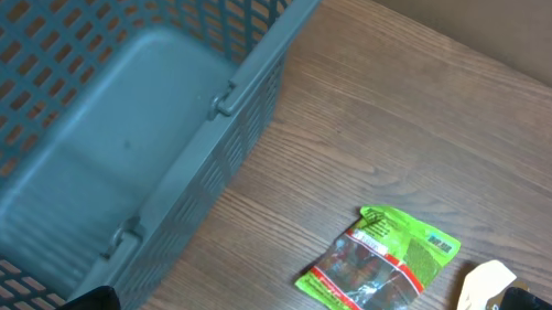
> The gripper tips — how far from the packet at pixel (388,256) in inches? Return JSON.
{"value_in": 14.5}
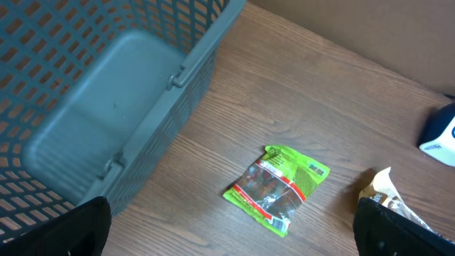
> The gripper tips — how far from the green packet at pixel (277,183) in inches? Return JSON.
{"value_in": 14.5}
